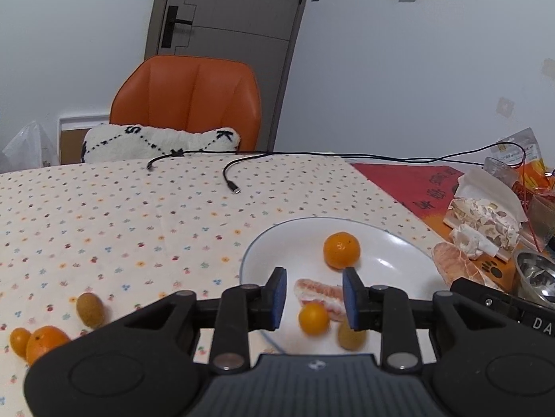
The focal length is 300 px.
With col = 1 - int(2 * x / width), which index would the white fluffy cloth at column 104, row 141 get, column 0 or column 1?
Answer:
Column 1
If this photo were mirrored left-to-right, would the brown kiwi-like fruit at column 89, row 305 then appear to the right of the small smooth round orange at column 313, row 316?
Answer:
Yes
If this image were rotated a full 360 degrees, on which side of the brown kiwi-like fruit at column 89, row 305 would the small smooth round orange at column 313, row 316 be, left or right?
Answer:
Right
